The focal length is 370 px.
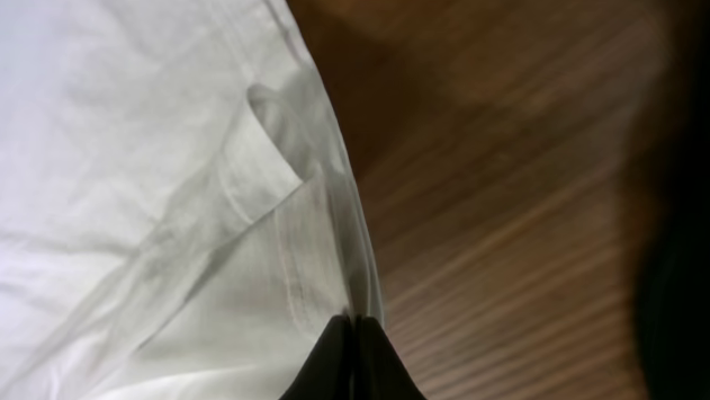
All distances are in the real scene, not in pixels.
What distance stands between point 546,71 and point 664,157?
5.7 centimetres

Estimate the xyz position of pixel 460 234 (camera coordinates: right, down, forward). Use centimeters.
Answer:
(5.0, 1.6, 17.2)

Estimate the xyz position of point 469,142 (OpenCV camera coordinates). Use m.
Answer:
(0.051, -0.025, 0.161)

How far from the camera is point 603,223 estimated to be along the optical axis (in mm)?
155

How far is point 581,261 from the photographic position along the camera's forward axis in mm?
161

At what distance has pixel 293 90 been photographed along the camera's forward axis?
0.576ft

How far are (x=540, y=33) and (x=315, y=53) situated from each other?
0.314ft

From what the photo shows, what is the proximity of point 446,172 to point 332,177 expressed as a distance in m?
0.054

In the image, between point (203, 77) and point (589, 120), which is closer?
point (589, 120)

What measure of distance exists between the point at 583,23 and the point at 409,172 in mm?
89

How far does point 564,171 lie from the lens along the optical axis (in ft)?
0.505

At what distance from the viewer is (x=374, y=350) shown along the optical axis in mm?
70

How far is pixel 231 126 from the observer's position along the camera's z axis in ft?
0.591

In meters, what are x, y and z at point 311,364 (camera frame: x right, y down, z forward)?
(-0.008, 0.030, 0.066)

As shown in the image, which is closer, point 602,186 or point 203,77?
point 602,186

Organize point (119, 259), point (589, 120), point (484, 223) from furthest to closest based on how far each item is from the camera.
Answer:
point (119, 259) → point (484, 223) → point (589, 120)

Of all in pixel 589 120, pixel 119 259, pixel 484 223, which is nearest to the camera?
pixel 589 120

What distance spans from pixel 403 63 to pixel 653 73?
0.313ft

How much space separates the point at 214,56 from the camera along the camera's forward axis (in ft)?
0.576

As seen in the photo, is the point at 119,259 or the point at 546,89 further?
the point at 119,259

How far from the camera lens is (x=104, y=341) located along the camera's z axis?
0.731 ft

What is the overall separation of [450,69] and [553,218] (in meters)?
0.079

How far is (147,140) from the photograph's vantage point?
0.624ft
